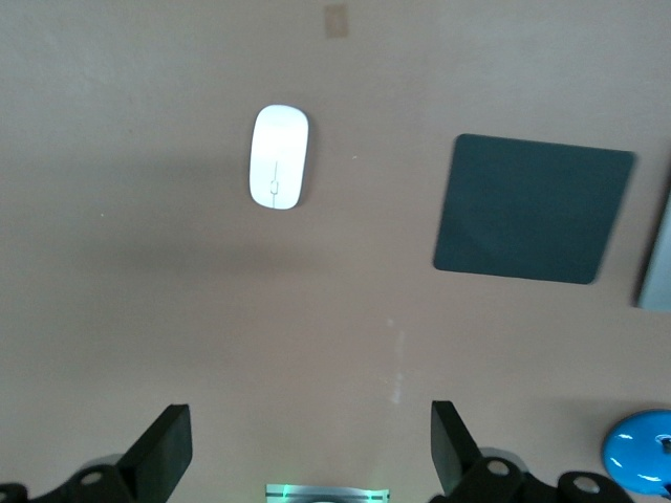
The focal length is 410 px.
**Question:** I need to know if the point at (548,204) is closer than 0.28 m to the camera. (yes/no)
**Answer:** no

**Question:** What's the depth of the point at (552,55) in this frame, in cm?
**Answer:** Somewhere near 41.4 cm.

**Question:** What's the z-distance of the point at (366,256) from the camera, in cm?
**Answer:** Estimated at 49.7 cm.

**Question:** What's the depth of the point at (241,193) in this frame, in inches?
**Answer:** 18.6 in from the camera.

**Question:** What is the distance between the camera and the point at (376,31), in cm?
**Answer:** Looks like 41.0 cm.

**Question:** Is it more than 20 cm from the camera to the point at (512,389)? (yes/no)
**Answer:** yes

